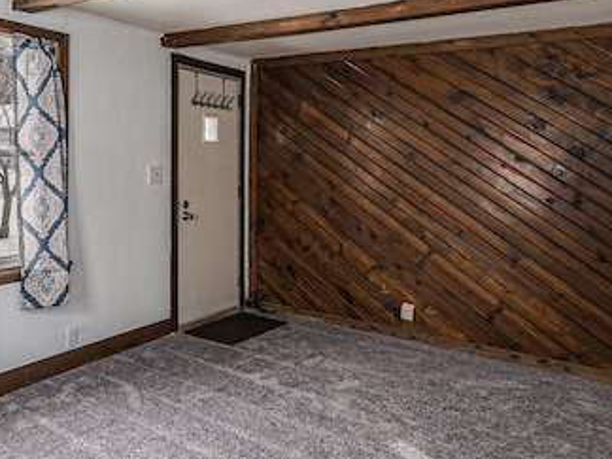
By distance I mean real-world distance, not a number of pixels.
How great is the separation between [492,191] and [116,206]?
9.29 ft

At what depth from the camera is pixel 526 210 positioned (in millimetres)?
4389

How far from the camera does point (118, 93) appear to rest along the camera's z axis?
393cm

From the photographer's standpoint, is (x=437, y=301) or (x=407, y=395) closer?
(x=407, y=395)

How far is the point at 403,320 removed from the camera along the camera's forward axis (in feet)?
16.1

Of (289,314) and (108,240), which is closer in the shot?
(108,240)

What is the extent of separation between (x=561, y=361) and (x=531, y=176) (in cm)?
133

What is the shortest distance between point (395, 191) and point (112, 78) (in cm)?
247

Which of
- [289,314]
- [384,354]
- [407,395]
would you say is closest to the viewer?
[407,395]

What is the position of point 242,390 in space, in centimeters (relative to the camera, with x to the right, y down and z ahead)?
(-42, 100, 360)

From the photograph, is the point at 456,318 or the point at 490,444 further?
the point at 456,318

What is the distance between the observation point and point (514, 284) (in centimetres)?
447

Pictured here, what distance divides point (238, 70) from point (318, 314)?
240 centimetres

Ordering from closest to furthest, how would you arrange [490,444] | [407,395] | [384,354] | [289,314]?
[490,444], [407,395], [384,354], [289,314]

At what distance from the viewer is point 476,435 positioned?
320 cm

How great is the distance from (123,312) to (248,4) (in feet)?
7.83

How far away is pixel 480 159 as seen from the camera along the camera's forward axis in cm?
448

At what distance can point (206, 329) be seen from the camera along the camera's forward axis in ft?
15.9

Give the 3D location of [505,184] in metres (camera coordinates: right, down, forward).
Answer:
(1.46, -0.36, 4.43)

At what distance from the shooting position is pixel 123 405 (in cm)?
326

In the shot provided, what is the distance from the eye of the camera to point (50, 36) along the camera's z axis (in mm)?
3321

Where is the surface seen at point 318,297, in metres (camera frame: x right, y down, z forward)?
(0.08, 0.61, 5.29)

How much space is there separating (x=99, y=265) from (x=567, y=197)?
3.36 m
